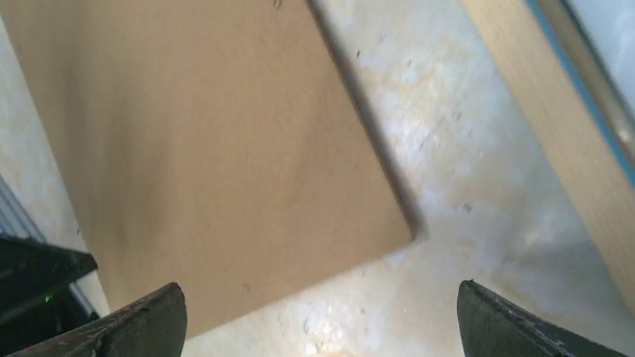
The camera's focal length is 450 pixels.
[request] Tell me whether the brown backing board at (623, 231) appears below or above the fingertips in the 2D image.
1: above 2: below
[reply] 1
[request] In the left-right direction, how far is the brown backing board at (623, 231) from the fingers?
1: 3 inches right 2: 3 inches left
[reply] 1
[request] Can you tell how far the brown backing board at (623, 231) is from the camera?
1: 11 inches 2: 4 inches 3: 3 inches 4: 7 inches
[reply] 2
